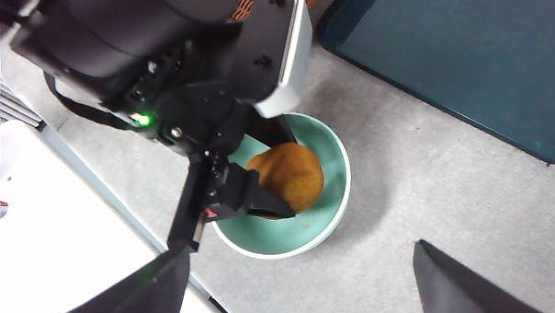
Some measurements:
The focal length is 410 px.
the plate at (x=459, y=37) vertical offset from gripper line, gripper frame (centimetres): 3.5 up
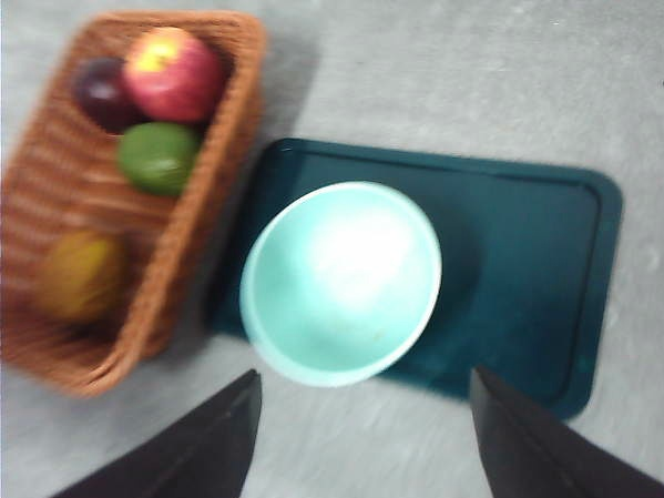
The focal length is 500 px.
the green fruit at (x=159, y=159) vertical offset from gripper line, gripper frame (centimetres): 1.2 up
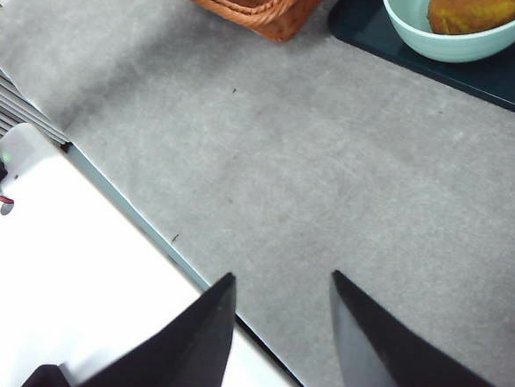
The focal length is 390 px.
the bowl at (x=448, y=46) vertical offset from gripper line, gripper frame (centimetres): 6.5 up
